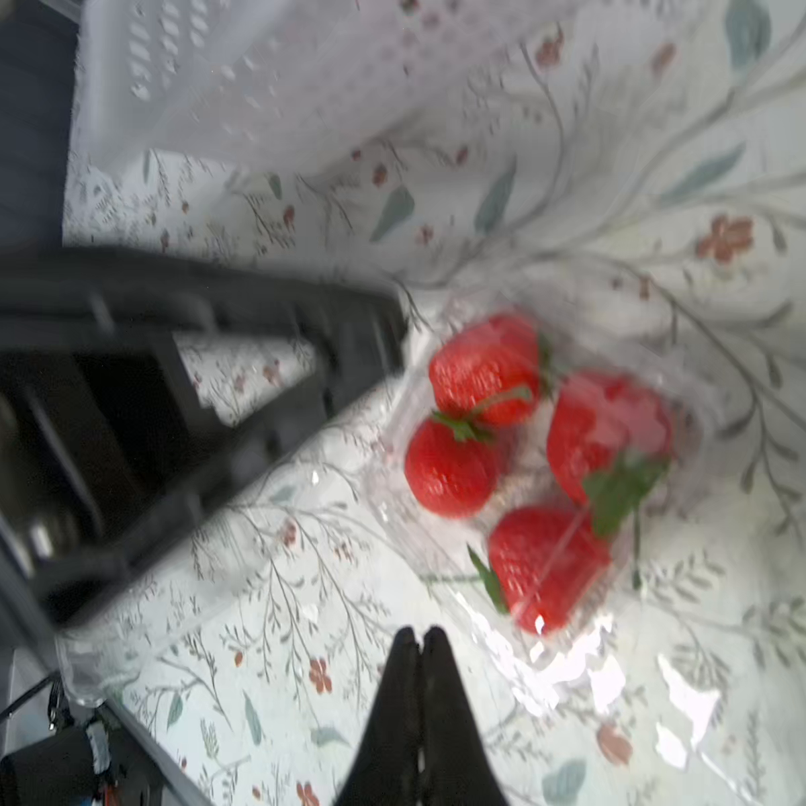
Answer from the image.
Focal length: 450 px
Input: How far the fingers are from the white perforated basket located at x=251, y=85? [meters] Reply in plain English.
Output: Roughly 0.191m.
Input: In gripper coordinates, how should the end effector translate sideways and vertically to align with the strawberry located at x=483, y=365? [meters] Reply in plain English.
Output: Move 0.020m to the right and 0.024m up.
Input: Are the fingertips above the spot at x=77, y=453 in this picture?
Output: No.
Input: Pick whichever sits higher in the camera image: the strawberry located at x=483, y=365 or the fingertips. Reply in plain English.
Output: The strawberry located at x=483, y=365 is higher in the camera image.
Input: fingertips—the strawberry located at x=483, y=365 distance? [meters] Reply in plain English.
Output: The strawberry located at x=483, y=365 is 0.094m away.
